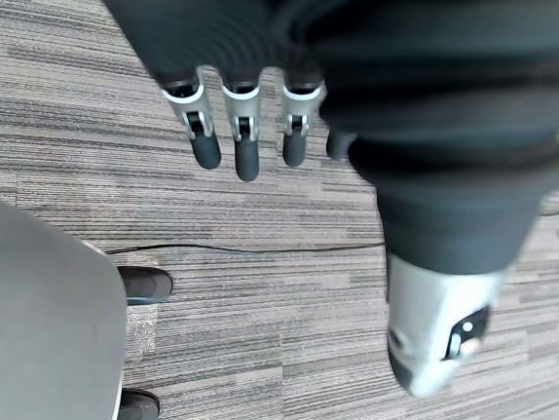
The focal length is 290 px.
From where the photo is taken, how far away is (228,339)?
58.9 cm

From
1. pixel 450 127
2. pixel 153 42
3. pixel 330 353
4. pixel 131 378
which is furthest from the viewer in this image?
pixel 330 353

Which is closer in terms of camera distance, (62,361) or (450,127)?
(450,127)

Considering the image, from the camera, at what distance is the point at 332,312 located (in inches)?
26.88

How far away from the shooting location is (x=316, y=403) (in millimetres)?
634

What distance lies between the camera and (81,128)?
1.826ft

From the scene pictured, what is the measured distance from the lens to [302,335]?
0.646 metres

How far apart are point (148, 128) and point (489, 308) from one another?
0.633 metres

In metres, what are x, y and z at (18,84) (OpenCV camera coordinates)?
(-0.472, -0.226, 0.533)

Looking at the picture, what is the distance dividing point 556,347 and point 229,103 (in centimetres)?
141.1

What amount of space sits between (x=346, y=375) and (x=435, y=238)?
0.724 meters

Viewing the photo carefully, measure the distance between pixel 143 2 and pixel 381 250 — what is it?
30.58 inches

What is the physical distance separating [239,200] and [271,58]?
22.50 inches

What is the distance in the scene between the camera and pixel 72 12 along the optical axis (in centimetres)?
58.4

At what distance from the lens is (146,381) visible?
525 millimetres

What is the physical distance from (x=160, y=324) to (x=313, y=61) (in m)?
0.594

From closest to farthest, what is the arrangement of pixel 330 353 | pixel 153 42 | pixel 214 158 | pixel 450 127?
pixel 450 127
pixel 153 42
pixel 214 158
pixel 330 353

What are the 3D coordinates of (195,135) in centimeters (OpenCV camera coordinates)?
(-4.5, -4.0, 15.9)

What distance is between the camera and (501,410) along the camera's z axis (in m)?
0.846

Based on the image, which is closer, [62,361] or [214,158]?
[62,361]

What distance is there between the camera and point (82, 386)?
0.115 metres

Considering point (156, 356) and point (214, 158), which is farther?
point (156, 356)

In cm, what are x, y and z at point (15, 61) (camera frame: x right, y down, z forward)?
(-47.9, -26.8, 53.6)
